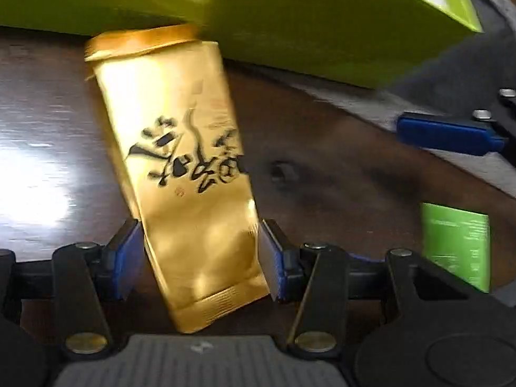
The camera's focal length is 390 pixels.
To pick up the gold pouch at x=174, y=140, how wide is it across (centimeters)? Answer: About 5.6 cm across.
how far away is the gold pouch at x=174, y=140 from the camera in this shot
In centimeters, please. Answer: 16.9 cm, roughly.
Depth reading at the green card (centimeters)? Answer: About 25.4 cm.
